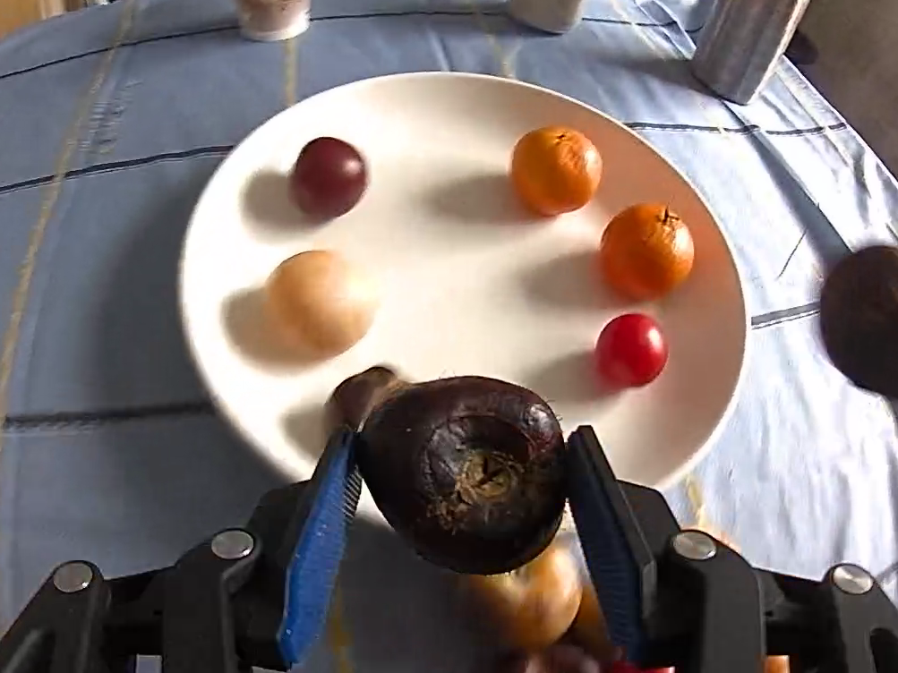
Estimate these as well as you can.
the dark purple fruit/the blue tablecloth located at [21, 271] farther from lens: blue tablecloth
width of the dark purple fruit in scene (centimetres): 4.2
distance from camera to the white plate (centimetres): 30.6
Distance (the white plate located at [459, 109], the dark purple fruit located at [469, 472]) (centimetres): 24.8
